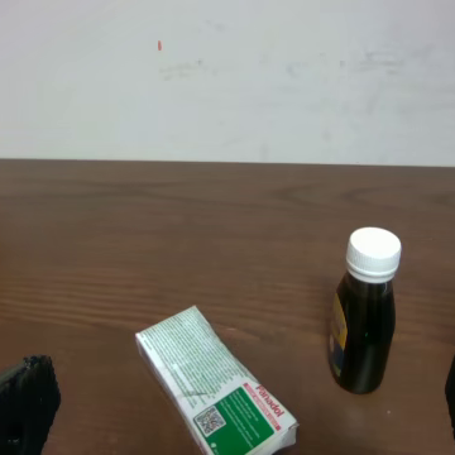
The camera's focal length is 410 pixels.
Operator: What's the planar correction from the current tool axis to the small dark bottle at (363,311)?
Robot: 7.2 cm right; 7.9 cm down
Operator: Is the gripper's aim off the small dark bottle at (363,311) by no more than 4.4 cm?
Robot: no
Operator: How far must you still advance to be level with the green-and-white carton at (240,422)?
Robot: 8.7 cm
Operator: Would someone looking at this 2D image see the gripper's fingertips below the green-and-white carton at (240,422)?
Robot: no
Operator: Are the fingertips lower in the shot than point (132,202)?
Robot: yes
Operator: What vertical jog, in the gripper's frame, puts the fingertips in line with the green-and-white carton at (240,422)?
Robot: 12.6 cm down
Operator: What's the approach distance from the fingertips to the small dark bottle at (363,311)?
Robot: 12.5 cm
